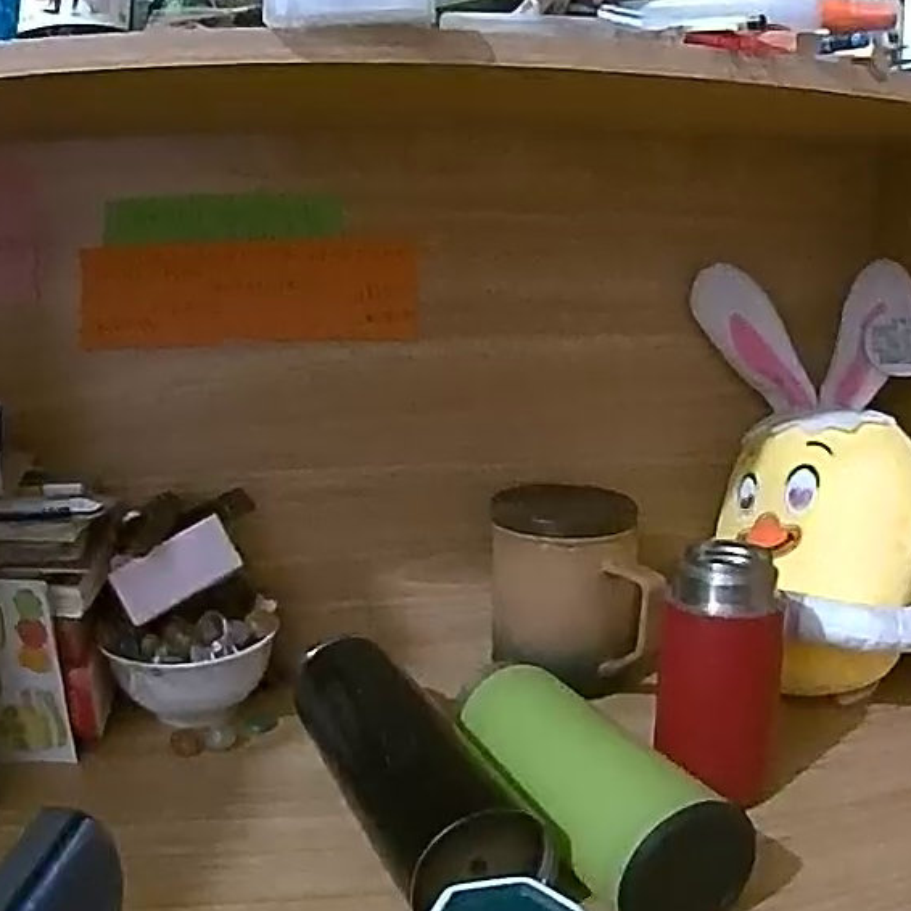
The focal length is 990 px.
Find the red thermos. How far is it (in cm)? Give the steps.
Location: (720, 673)
Opposite edges: (658, 667), (780, 677)
Size in the image = √((780 - 658)² + (677 - 667)²) = 122 px
True size ≈ 5.9 cm
Depth = focal length · true size / size in the image = 990 · 5.9 / 122 = 47.9 cm
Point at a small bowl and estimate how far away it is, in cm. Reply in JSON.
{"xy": [189, 657], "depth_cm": 51.8}
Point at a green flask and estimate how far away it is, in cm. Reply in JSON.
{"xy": [615, 802], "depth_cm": 38.4}
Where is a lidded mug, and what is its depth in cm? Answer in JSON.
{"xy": [567, 577], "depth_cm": 57.4}
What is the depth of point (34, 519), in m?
0.470
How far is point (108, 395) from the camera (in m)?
0.567
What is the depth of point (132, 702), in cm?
57.6
